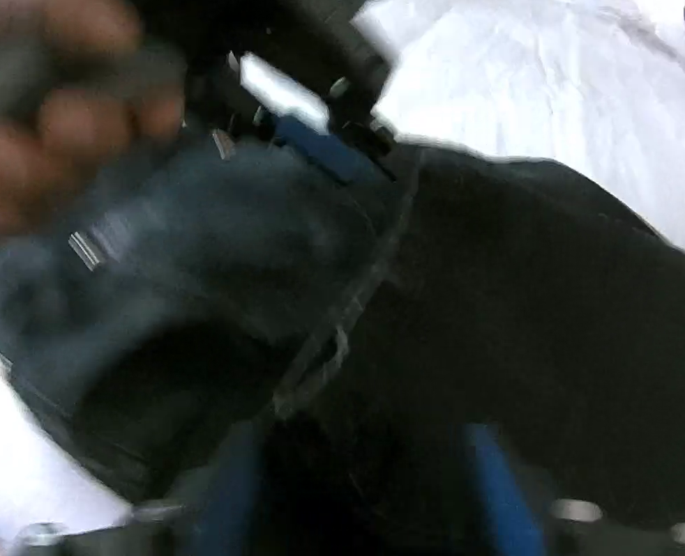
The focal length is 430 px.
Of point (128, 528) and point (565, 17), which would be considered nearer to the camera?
point (128, 528)

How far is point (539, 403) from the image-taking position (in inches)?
6.33

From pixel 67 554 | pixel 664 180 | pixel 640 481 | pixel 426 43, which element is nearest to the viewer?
pixel 67 554

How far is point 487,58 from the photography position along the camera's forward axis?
48.9 centimetres

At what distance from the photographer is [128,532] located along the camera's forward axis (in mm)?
61

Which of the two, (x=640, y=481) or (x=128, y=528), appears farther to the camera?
(x=640, y=481)

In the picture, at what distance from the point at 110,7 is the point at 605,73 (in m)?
0.69

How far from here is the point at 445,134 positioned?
0.34 metres

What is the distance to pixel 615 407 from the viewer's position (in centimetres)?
15.7

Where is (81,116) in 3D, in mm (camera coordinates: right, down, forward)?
(-76, -49, 103)

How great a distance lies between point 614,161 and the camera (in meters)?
0.34

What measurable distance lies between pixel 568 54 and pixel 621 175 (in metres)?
0.37

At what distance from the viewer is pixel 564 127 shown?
375mm

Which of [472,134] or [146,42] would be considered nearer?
[146,42]

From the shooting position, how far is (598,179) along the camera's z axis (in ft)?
1.04

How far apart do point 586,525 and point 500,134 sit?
351 mm

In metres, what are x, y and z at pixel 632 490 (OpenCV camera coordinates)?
(0.123, 0.088, 0.135)

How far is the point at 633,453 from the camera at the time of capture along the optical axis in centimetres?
14.4

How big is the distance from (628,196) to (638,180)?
4.4cm

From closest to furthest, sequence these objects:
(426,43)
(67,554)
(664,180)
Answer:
(67,554)
(664,180)
(426,43)

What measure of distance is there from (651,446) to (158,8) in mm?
250

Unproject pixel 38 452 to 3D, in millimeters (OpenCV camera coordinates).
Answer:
(-147, 78, 154)
